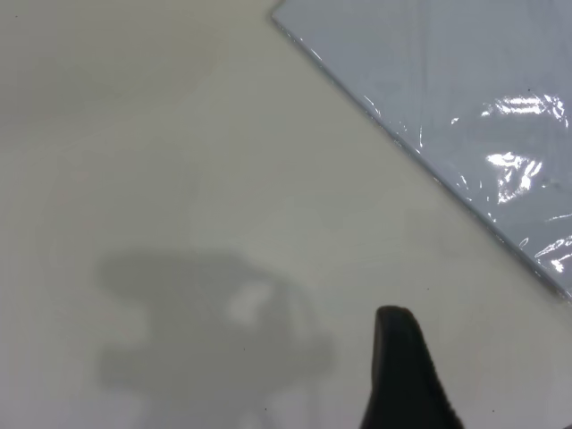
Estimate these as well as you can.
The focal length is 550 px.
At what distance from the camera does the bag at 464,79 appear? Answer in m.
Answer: Looking through the camera, the bag at 464,79 is about 0.433 m away.
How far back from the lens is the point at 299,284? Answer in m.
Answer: Looking through the camera, the point at 299,284 is about 0.402 m away.
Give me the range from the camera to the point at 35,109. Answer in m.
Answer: Seen from the camera, the point at 35,109 lies at a depth of 0.385 m.
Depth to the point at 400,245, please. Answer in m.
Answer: The camera's distance to the point at 400,245 comes out to 0.416 m.
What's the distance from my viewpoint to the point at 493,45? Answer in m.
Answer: The point at 493,45 sits 0.440 m from the camera.
